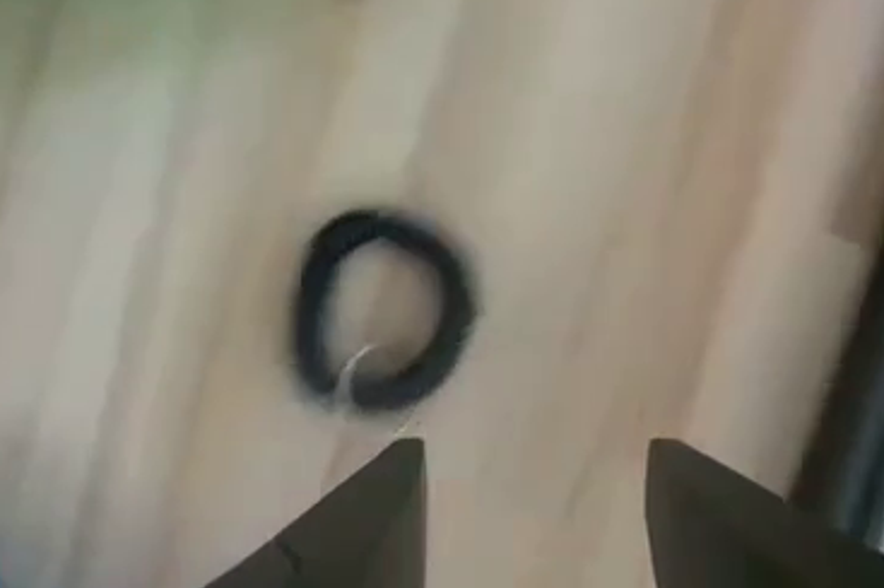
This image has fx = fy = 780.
Across, is the black spring keychain bigger than 3 inches? Write 1 for yes and 0 for no.
=> 0
depth from camera for the black spring keychain
(in inches) Round it.
=> About 8 inches
